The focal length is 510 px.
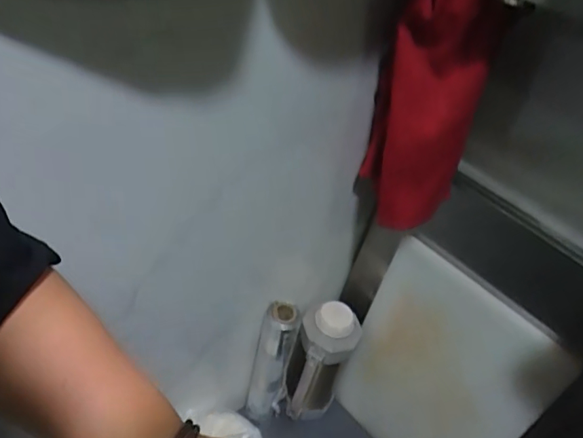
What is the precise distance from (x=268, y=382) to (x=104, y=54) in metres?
0.850

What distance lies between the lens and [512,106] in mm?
822

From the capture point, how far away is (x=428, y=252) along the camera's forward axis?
101.2 centimetres

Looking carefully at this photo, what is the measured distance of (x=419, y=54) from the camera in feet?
2.279

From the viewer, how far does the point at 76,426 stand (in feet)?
0.880

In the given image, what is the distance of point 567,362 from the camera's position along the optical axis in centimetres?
88.7

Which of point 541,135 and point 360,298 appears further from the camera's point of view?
point 360,298

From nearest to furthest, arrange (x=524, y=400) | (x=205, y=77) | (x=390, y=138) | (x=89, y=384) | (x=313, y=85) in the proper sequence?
(x=89, y=384) < (x=205, y=77) < (x=313, y=85) < (x=390, y=138) < (x=524, y=400)

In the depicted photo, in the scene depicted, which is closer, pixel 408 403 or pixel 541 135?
pixel 541 135

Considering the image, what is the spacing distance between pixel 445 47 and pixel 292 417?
1.037m

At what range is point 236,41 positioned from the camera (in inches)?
21.98

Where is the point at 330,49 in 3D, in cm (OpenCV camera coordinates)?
(5.8, -25.8, 77.7)

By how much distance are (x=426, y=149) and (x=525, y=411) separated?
1.826ft

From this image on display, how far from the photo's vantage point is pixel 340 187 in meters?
0.946

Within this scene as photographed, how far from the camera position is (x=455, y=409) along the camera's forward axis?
1084mm

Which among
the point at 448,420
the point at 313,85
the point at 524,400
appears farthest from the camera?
the point at 448,420

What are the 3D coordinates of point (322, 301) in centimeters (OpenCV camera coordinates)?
(7.2, 19.2, 118.4)

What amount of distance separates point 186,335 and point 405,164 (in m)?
0.678

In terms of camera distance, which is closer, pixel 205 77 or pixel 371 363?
pixel 205 77

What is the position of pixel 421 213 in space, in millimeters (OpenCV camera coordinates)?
(213, -9, 845)

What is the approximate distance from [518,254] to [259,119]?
0.564 m

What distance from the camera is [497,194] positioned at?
93.0 cm

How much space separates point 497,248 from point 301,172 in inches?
16.23
